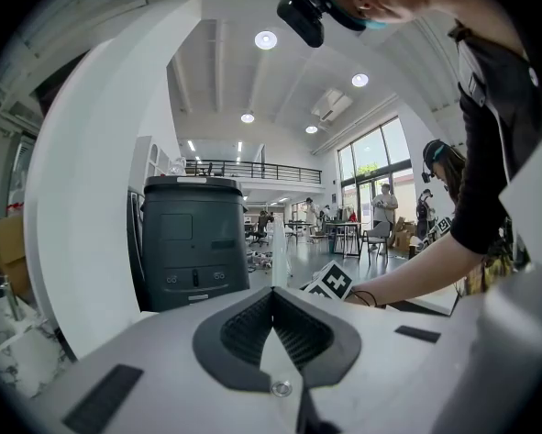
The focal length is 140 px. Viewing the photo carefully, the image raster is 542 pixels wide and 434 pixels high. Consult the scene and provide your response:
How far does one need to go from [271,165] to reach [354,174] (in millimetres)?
3516

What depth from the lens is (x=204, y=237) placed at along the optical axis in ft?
2.007

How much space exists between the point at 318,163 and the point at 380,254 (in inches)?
200.68

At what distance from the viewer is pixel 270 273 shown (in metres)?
1.992

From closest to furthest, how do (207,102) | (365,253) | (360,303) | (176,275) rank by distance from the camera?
1. (360,303)
2. (176,275)
3. (365,253)
4. (207,102)

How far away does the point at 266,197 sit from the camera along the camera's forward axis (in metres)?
6.386

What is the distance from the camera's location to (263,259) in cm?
238.6

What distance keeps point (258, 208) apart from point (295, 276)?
15.861ft

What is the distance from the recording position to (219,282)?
2.066 ft

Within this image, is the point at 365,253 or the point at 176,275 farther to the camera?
the point at 365,253

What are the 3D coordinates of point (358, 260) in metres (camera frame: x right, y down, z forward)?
(1.818, 0.891, 2.542)

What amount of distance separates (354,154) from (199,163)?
6316 millimetres

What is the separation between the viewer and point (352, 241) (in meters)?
3.097

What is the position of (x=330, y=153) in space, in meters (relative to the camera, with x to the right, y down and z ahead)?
(2.775, -2.965, 5.883)

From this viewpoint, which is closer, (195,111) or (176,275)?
(176,275)

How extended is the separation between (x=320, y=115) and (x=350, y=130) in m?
1.349

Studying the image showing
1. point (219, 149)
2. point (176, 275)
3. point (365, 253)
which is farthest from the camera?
point (219, 149)

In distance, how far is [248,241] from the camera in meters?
4.700

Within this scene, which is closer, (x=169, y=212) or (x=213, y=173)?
(x=169, y=212)

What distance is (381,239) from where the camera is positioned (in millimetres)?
2396

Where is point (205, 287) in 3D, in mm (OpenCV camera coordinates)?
(-319, 346, 596)

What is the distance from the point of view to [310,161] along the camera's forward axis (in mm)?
6280

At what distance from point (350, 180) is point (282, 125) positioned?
12.381 ft
